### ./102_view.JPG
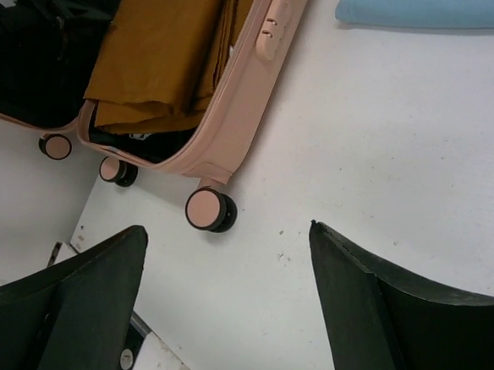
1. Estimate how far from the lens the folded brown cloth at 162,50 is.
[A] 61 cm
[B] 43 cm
B
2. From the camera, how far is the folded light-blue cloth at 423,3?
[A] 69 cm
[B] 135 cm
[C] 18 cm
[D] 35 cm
D
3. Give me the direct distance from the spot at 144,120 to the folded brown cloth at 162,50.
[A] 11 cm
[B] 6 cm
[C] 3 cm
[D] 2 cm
A
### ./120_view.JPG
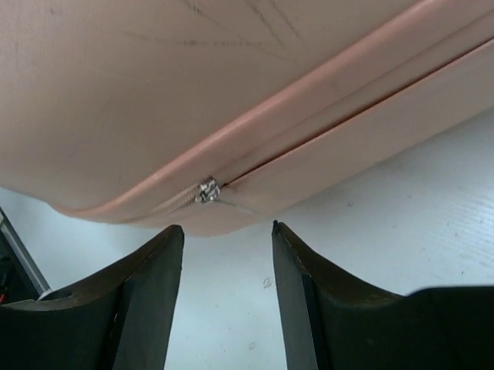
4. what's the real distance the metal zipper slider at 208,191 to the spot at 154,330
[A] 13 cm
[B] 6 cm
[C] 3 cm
B
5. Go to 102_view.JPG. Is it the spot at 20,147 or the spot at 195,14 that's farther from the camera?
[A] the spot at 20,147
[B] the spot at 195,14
A
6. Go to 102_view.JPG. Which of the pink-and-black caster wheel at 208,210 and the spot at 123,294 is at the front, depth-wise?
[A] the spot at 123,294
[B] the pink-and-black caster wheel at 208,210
A
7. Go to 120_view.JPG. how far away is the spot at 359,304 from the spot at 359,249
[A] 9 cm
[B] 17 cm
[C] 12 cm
B
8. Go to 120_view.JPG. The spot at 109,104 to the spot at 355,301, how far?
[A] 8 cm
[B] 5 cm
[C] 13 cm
A
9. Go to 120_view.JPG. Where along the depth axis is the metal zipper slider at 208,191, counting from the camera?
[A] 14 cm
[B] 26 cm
A
